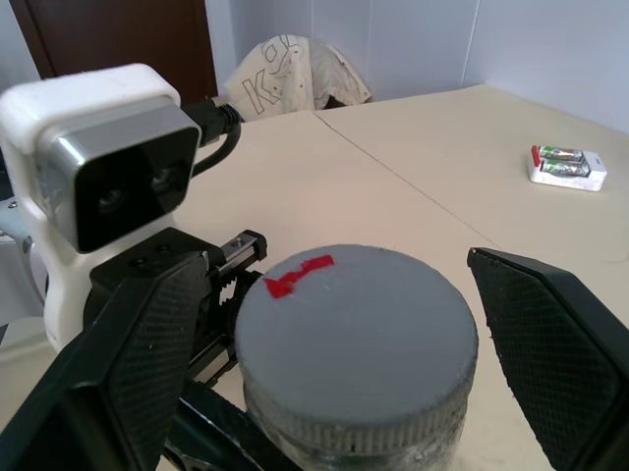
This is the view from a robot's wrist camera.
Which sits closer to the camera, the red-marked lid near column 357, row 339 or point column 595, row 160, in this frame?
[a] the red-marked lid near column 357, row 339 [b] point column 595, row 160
a
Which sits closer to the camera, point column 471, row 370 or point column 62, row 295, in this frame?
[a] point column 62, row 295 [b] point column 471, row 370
b
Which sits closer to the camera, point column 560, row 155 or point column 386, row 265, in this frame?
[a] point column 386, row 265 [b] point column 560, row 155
a
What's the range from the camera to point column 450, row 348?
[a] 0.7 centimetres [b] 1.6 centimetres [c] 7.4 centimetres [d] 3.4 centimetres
c
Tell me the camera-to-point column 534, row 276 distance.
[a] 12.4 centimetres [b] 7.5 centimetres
b
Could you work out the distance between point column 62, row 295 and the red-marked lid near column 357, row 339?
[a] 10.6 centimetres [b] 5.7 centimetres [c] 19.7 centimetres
a
